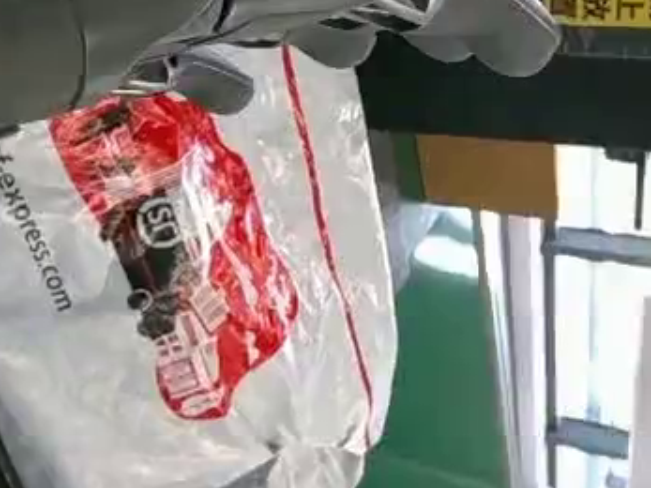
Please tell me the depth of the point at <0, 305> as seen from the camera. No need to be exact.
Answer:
0.22 meters
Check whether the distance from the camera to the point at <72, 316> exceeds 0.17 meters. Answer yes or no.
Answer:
yes
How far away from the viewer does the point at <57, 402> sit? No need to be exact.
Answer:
0.25 meters
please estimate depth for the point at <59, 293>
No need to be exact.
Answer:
0.23 meters
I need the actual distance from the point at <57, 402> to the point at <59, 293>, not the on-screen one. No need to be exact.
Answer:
0.04 meters
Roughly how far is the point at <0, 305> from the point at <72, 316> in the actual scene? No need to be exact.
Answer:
0.02 meters
